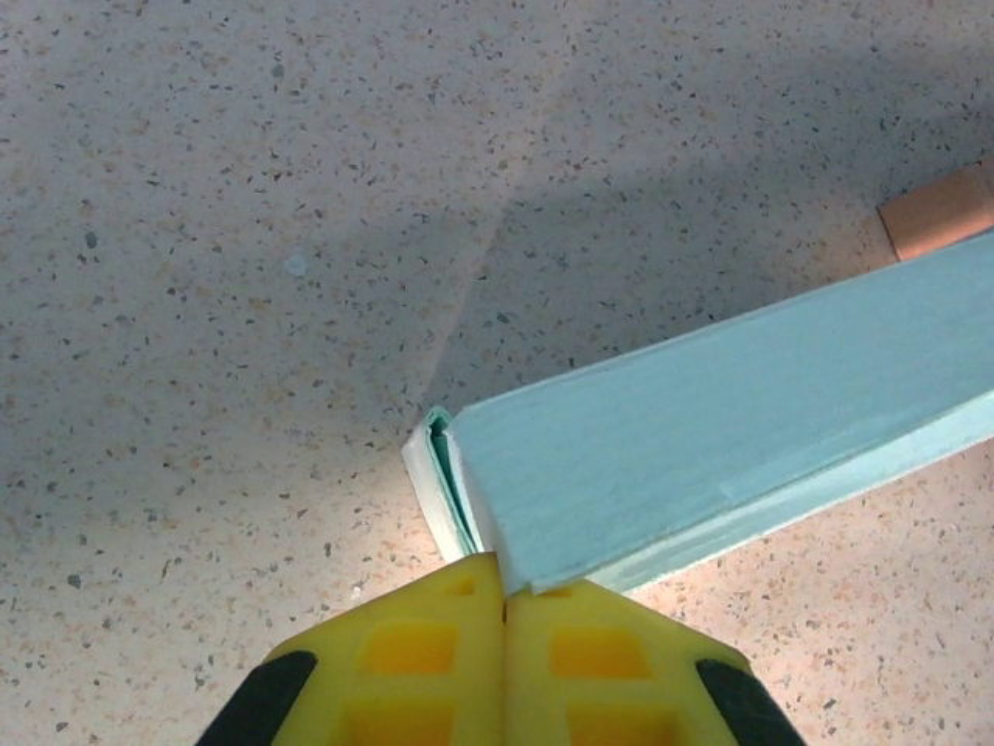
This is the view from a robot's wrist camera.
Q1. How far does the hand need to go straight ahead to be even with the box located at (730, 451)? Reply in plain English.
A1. 1.3 centimeters or so.

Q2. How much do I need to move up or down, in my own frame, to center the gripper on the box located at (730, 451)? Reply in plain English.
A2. You need 1.8 centimeters up.

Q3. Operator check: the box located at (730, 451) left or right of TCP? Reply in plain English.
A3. Should be right.

